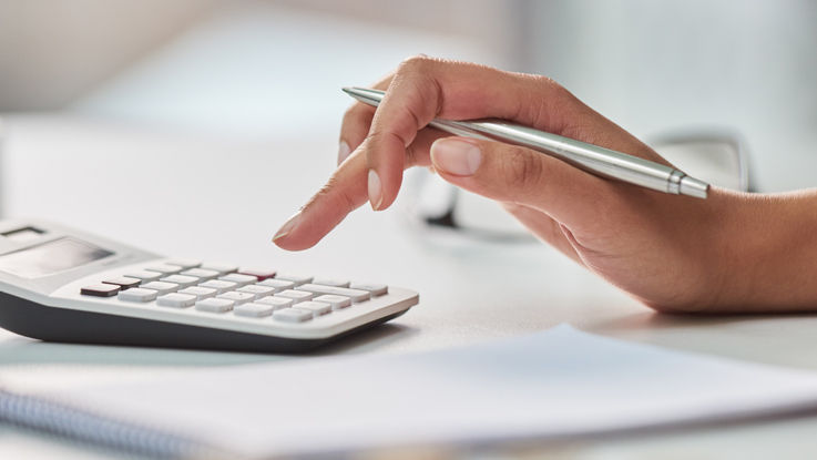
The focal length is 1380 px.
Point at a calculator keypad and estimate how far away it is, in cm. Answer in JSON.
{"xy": [234, 290], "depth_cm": 48.5}
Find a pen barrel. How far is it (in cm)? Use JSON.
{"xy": [567, 151], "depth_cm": 49.9}
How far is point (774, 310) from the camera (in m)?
0.527
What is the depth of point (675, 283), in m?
0.515
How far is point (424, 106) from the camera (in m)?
0.533
